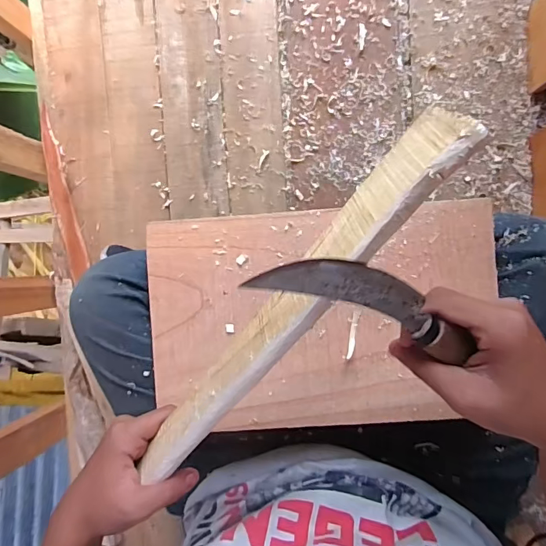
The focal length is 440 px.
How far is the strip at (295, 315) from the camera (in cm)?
27.5
